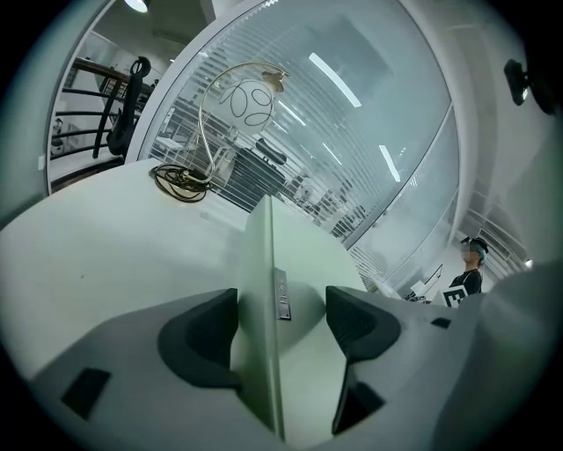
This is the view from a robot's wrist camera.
### How much distance separates the camera from point [391, 207] in cm?
64.0 cm.

### How much distance separates the camera from point [337, 324] in cm?
6.9 cm.

### How much distance separates the camera from point [186, 259] in cm?
18.5 cm.

### How much distance separates the camera from point [319, 302] in cm?
9.0 cm.

### How much distance separates the camera from point [191, 262] in cm?
18.8 cm.

